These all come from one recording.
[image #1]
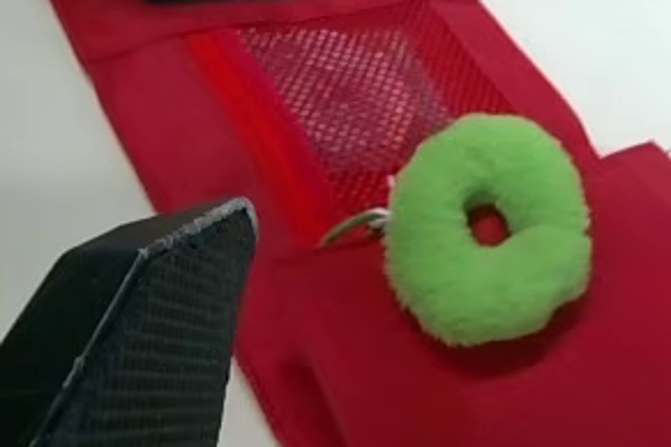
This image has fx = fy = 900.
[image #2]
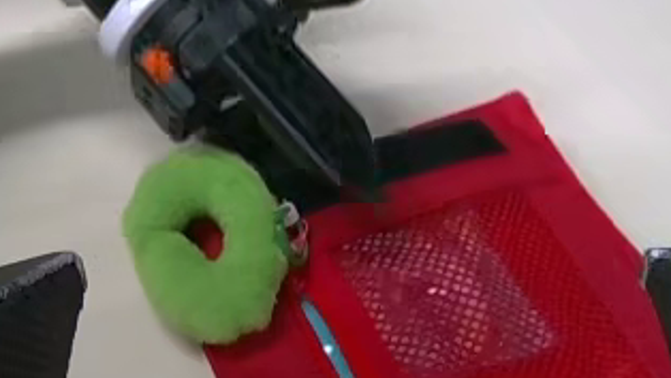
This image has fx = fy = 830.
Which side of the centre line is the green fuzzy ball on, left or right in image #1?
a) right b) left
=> a) right
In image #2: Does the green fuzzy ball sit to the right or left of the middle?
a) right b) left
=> b) left
